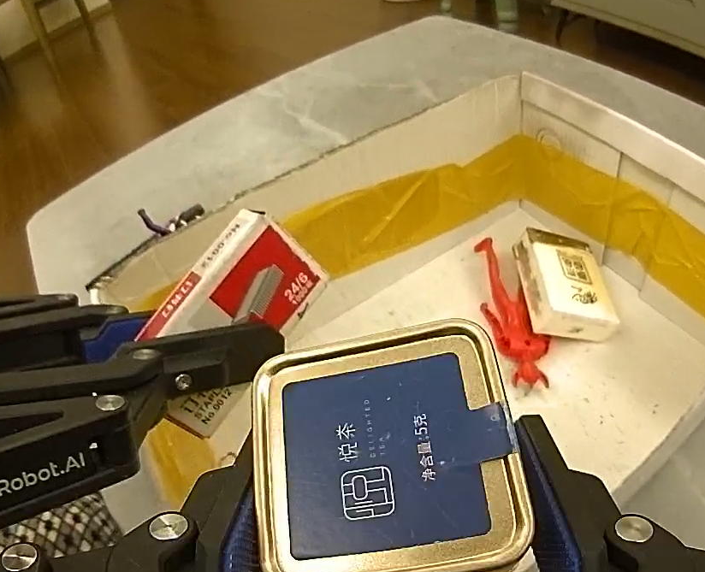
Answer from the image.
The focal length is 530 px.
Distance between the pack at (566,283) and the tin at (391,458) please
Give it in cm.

25.4

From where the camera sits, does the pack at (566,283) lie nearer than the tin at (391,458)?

No.

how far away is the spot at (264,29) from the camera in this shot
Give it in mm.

2282

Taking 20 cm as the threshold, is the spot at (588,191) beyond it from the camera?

Yes.

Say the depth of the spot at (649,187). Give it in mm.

279

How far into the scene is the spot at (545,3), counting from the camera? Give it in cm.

180.0

